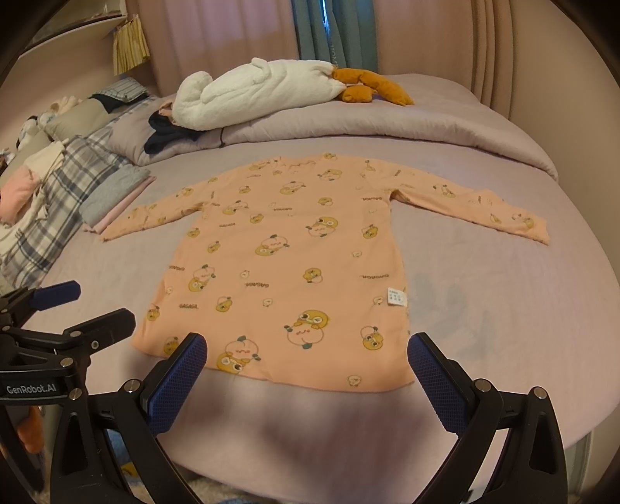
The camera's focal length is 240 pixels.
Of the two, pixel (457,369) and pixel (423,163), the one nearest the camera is pixel (457,369).
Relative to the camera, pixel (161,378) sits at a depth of 7.0 cm.
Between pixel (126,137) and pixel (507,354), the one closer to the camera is pixel (507,354).
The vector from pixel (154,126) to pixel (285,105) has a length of 43.2 cm.
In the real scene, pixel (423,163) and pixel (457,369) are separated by 47.0 cm, point to point.
